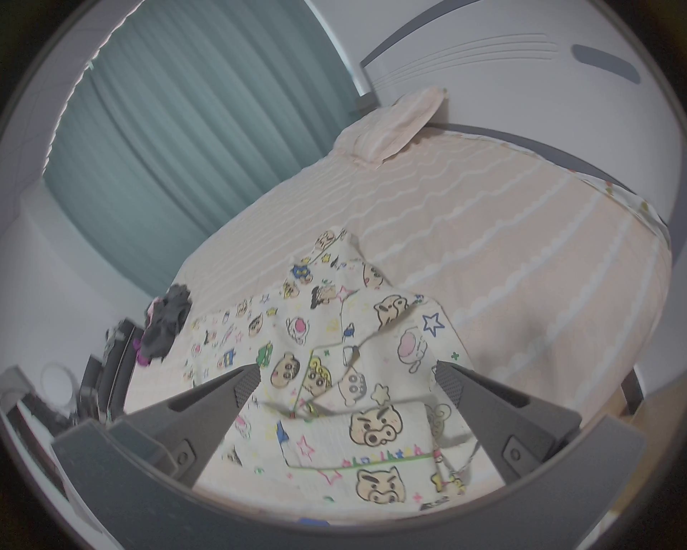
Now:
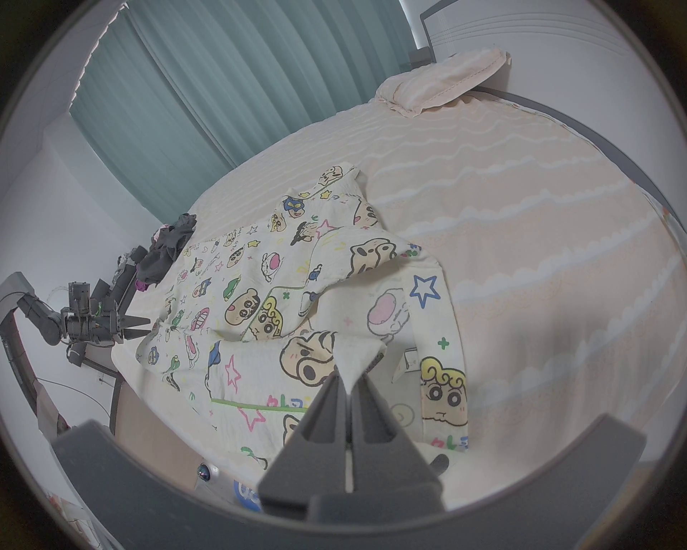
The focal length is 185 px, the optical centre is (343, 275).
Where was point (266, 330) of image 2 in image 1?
[318, 384]
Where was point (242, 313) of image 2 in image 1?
[285, 375]
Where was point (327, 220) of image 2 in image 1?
[343, 286]
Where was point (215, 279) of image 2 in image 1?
[240, 349]
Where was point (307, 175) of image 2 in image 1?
[299, 240]
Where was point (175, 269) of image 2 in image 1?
[183, 343]
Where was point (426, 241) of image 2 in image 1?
[422, 287]
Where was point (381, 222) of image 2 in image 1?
[385, 278]
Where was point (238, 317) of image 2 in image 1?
[282, 379]
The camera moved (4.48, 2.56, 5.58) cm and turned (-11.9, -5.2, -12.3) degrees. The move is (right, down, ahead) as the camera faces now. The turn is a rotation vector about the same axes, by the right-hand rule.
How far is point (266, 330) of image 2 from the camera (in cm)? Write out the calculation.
Match in image 1: (318, 384)
Lens distortion: too large to triangulate
Depth by eye ≈ 17.4 cm
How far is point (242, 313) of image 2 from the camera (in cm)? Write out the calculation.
Match in image 1: (285, 375)
Lens distortion: too large to triangulate
Depth by eye ≈ 21.4 cm
